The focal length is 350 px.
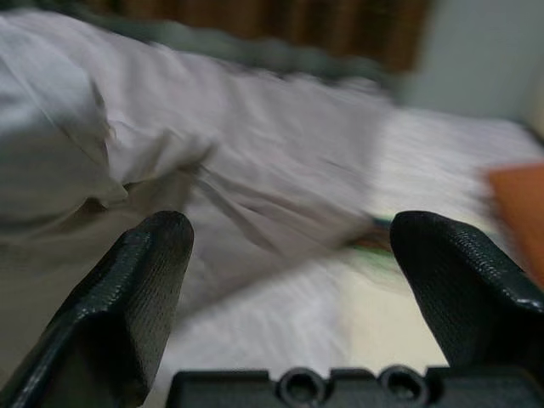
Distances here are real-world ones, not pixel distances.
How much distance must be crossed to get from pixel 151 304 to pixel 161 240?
0.60 inches

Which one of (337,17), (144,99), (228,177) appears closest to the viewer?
(228,177)

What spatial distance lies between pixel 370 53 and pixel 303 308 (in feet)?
2.71

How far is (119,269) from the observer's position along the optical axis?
0.217 ft

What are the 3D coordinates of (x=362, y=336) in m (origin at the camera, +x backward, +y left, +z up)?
(-0.345, -0.090, -0.136)

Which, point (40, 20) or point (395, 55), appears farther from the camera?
point (40, 20)

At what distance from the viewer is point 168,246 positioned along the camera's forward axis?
0.270ft

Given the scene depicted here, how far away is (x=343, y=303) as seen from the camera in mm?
377

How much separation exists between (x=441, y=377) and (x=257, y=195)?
1.342 feet

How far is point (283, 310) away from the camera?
14.13 inches

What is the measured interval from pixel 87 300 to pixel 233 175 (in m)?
0.46

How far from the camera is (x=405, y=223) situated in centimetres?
9.6

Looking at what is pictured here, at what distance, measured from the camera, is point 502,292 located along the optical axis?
0.06m

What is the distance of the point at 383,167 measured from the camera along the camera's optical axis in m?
0.69

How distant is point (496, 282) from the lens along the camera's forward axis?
0.06 meters

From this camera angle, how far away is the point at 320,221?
0.41 metres

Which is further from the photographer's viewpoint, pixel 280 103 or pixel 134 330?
pixel 280 103

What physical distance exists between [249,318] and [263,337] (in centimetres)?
2.4

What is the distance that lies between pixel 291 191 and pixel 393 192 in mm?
203

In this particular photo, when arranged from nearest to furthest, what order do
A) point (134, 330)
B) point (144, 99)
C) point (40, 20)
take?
point (134, 330), point (144, 99), point (40, 20)

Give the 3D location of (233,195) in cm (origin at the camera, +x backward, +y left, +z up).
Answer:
(-41.5, 4.8, 0.6)

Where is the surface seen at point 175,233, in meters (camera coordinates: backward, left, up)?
(-0.089, 0.025, -0.008)

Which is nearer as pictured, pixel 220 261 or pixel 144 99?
pixel 220 261
